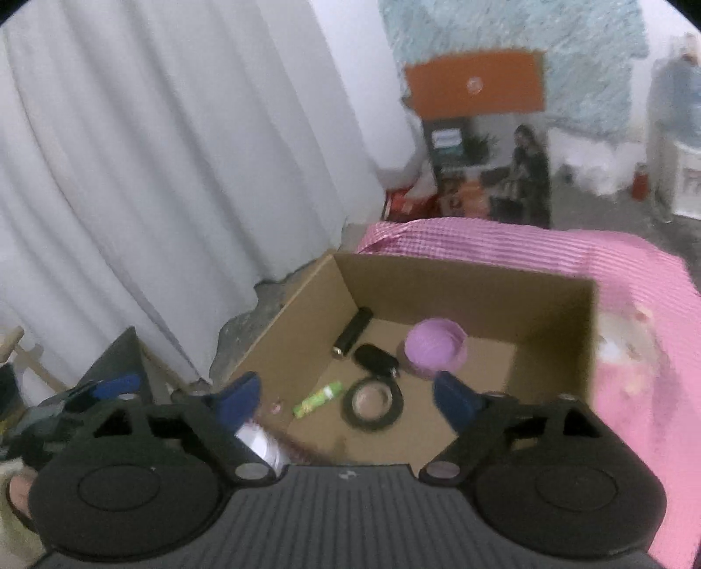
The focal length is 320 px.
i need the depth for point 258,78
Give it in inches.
41.4
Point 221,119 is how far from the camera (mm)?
1019
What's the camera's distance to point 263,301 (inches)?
55.4
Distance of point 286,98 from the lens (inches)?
46.8
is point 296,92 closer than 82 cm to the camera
No.
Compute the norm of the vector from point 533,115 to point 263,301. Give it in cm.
127.4
